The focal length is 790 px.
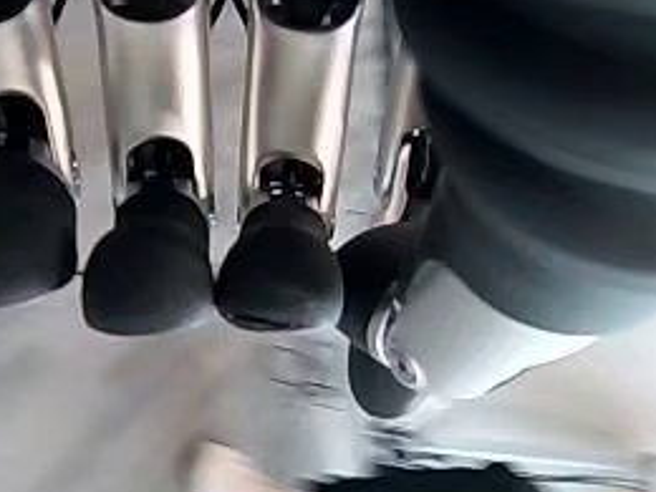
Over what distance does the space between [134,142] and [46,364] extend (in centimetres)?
85.3

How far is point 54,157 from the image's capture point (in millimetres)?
151

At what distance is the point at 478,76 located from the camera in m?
0.081

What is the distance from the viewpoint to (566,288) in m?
0.104

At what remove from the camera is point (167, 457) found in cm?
120.7

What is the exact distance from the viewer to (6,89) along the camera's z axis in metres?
0.137

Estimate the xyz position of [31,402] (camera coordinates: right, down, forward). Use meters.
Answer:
(-0.356, 0.186, 0.911)

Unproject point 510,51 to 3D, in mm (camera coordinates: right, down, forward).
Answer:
(17, -18, 78)

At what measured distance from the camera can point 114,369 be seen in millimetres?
1071

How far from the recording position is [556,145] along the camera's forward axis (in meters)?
0.082

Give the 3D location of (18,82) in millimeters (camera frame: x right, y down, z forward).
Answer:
(-53, -27, 136)

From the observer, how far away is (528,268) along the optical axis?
10.4 centimetres

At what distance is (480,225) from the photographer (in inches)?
4.07
